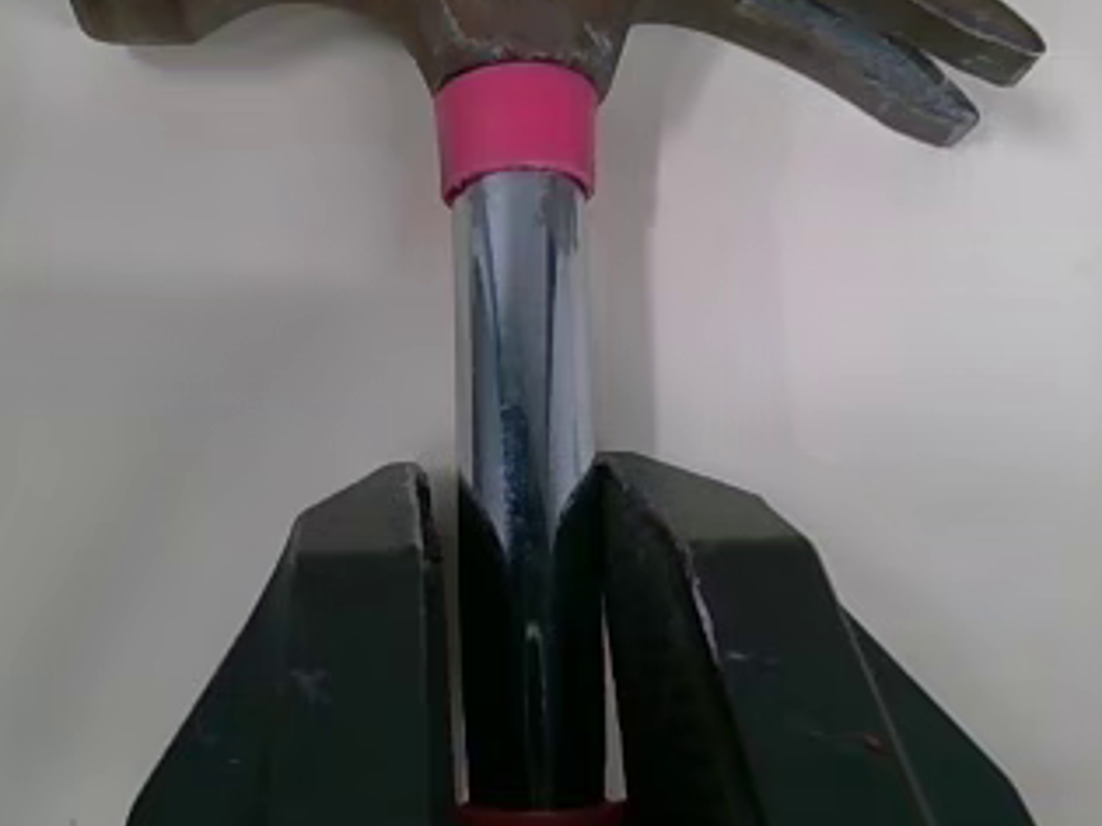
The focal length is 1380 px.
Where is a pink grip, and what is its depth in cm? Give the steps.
Pixel: (516, 113)
Edge pixels: (439, 132), (593, 128)
Apparent size = √((593 - 439)² + (132 - 128)²) = 154 px
True size ≈ 1.1 cm
Depth = focal length · true size / apparent size = 1380 · 1.1 / 154 = 9.9 cm
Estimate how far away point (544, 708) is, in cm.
9.2
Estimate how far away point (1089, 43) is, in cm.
11.4
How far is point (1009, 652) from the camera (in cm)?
10.1
